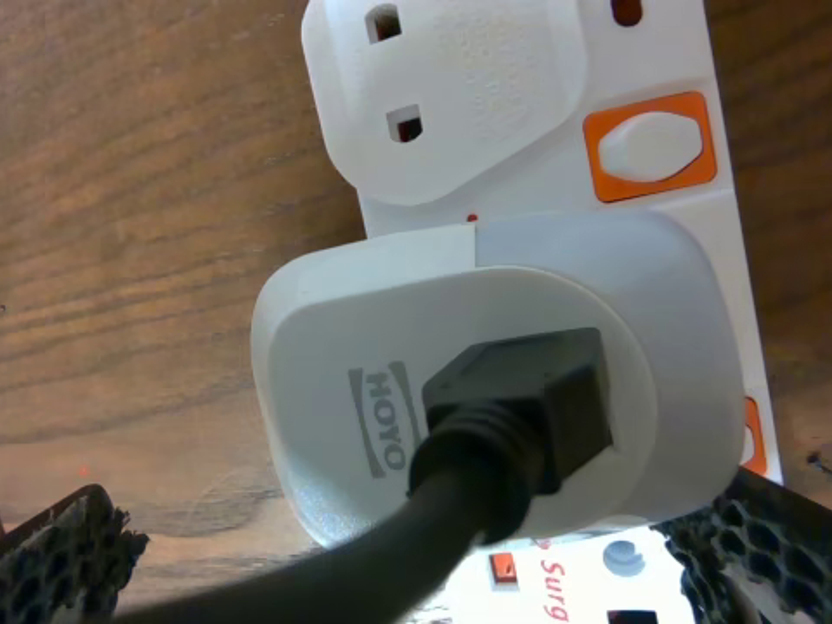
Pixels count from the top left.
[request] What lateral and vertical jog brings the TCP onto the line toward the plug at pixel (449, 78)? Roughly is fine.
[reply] Right by 1 centimetre, then up by 7 centimetres.
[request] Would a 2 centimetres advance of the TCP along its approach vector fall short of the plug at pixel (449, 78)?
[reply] Yep.
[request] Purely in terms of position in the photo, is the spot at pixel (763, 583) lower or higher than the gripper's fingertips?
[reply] The spot at pixel (763, 583) is lower in the photo.
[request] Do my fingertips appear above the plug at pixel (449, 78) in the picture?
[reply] Nope.
